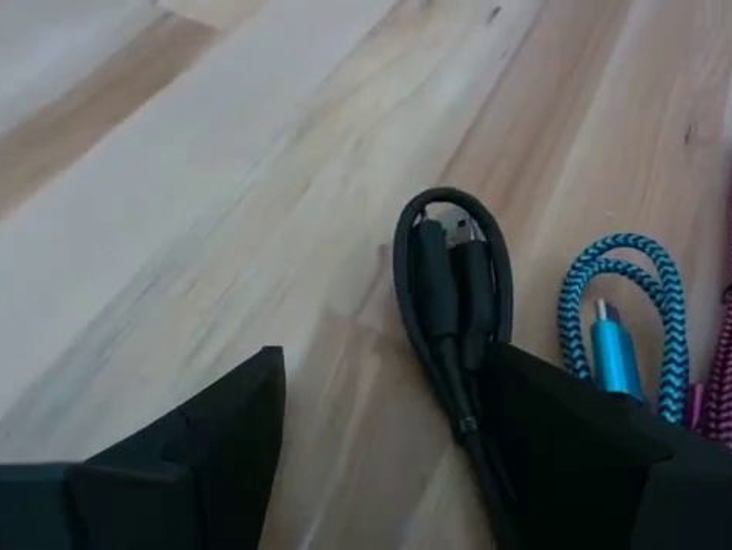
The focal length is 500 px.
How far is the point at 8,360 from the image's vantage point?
10.6cm

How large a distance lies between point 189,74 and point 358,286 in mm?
101

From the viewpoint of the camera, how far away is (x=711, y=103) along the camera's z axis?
7.33 inches

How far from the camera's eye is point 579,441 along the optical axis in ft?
0.235

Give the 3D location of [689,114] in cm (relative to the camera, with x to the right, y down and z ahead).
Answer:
(11.4, -5.7, 18.1)

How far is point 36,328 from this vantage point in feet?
0.365

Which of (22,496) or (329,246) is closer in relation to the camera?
(22,496)

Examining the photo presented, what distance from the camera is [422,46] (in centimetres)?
19.0

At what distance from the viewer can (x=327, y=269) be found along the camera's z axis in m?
0.129

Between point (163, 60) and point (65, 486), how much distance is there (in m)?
0.171

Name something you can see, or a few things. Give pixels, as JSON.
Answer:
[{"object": "black cable", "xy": [453, 291]}, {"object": "teal cable", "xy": [617, 360]}]

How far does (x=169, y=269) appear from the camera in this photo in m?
0.124

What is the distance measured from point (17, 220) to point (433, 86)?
13.7 cm

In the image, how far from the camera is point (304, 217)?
0.452 ft

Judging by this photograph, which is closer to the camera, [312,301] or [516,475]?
[516,475]

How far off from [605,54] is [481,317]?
144 mm

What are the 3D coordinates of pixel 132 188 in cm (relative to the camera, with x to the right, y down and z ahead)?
(-6.6, -2.5, 13.7)

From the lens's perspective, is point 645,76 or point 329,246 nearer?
point 329,246
